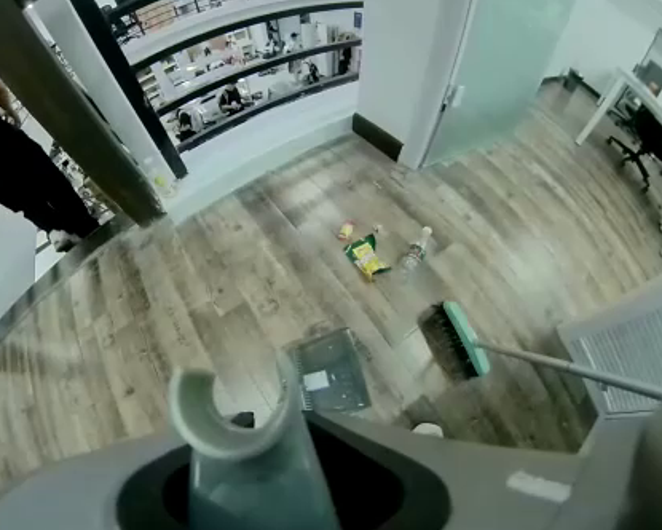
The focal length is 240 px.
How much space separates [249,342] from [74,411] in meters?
0.830

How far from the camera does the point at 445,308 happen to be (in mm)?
747

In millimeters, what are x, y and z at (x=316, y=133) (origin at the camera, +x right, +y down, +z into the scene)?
(-48, -651, 1149)

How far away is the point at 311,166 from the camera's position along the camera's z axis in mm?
1132

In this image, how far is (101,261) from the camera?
0.821 meters

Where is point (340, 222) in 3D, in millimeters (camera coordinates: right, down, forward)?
(40, -169, 985)

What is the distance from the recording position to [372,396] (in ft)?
2.270

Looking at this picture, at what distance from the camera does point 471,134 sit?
3.880 ft

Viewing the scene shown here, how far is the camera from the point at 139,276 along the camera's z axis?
0.803 m

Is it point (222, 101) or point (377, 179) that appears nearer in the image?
point (222, 101)

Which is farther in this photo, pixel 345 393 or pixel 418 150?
pixel 418 150

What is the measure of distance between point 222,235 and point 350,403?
787mm

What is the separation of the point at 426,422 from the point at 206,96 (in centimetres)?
140.4

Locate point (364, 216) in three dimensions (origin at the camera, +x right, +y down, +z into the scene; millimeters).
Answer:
(138, -198, 1008)

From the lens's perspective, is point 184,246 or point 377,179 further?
point 377,179

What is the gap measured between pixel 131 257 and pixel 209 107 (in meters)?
0.737

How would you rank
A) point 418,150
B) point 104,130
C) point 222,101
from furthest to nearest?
point 418,150
point 222,101
point 104,130

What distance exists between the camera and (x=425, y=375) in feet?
2.414

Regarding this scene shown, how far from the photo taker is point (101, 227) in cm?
91.0

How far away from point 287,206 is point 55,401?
1362mm

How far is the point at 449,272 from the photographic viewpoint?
922 millimetres

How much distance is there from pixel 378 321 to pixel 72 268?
4.799ft

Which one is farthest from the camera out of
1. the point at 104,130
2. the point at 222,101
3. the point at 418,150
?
the point at 418,150
